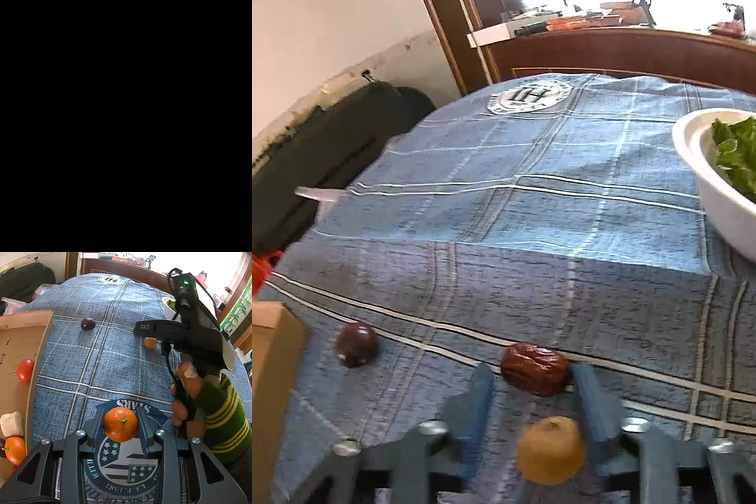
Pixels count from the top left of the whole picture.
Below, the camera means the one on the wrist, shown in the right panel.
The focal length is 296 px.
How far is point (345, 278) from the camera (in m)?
0.202
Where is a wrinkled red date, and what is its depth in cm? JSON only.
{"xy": [533, 369], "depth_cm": 11.9}
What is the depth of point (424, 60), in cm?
97.8
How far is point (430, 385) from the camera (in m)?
0.141
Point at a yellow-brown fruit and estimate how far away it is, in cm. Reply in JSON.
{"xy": [550, 450], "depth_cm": 9.4}
